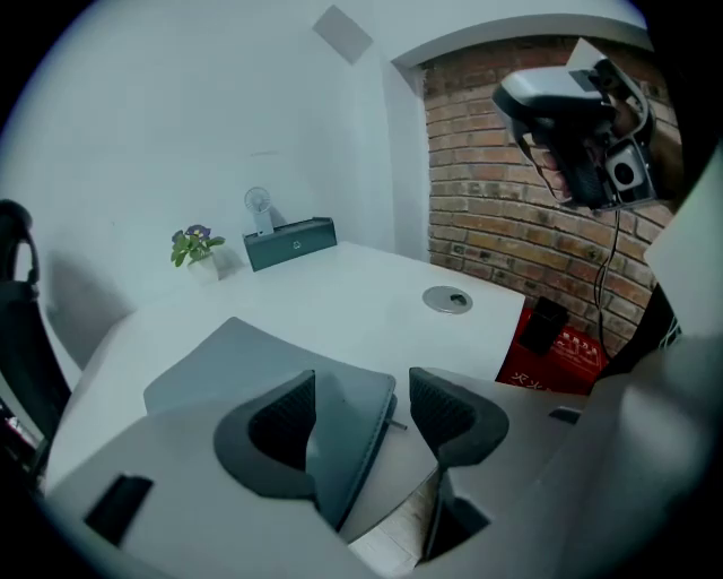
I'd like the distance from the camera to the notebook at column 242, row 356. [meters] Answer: Approx. 0.138 m
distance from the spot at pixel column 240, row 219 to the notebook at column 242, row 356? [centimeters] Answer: Approx. 44.3 cm
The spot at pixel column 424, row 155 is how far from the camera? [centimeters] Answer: Approx. 53.6 cm
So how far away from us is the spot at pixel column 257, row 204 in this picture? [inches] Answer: Approx. 14.9 in
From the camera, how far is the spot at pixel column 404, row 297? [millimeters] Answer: Approx. 224 mm
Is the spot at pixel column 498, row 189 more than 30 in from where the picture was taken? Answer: Nope
